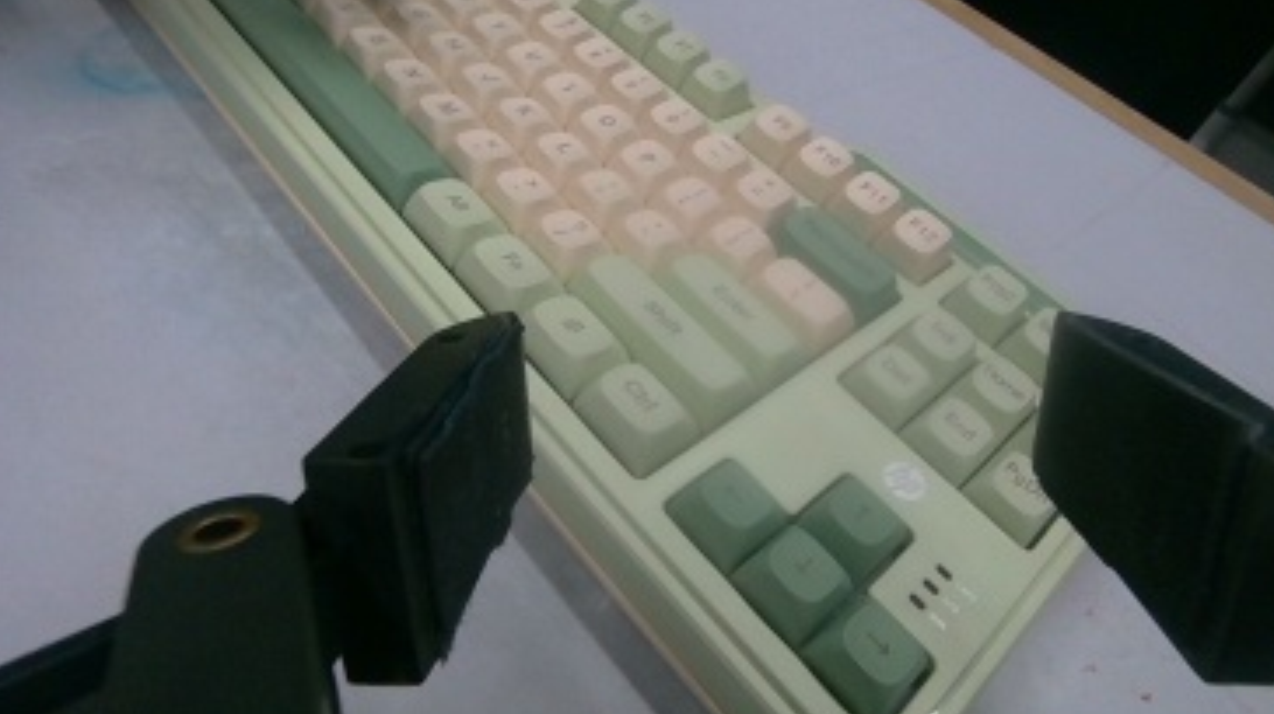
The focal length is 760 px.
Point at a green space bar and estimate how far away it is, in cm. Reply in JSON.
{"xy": [355, 113], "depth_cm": 20.0}
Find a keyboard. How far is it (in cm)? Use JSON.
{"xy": [540, 166], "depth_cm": 20.8}
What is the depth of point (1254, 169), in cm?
143.1
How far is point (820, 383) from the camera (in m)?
0.184
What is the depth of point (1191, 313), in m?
0.304
